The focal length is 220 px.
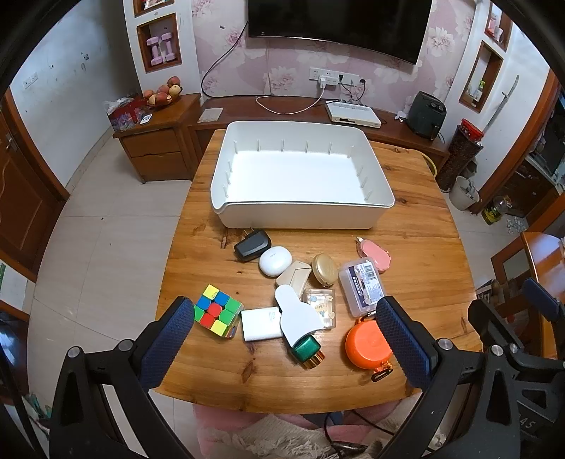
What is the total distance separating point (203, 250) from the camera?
1.181 feet

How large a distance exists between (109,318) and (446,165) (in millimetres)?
2406

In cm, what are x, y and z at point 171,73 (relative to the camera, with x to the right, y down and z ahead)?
(-70.9, -102.9, 94.5)

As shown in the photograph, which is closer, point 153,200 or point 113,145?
point 153,200

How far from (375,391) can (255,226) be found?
13.49 inches

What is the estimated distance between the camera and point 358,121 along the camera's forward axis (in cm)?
107.9

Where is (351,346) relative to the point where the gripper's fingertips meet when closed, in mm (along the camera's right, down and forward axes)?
(92, 116, 128)

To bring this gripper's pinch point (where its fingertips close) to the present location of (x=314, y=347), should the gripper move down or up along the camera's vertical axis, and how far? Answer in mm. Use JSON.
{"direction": "down", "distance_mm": 110}

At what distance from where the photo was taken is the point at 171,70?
929 mm

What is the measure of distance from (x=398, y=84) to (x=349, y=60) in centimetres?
39.2

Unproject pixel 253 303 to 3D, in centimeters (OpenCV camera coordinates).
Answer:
(-4.7, 10.4, 32.0)

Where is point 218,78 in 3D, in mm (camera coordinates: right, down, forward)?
(-434, -1053, 1116)

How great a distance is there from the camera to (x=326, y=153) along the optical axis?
504 millimetres

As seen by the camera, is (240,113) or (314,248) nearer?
(314,248)

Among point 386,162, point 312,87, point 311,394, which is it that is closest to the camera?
point 311,394

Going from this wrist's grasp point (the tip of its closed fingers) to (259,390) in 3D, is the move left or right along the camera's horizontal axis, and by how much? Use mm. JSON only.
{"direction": "left", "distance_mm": 35}

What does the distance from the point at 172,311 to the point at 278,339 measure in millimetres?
243

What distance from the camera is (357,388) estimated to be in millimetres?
255

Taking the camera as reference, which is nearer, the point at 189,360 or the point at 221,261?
the point at 189,360

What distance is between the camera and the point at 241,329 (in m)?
0.300

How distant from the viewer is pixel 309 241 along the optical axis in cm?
38.2

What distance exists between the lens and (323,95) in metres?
1.238

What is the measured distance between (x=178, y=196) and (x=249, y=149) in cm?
94.7

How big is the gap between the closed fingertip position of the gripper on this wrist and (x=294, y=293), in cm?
16.6

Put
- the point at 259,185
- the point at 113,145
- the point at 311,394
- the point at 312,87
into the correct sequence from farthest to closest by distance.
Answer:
1. the point at 113,145
2. the point at 312,87
3. the point at 259,185
4. the point at 311,394

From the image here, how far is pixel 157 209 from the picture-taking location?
1183mm

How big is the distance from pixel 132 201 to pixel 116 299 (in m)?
0.681
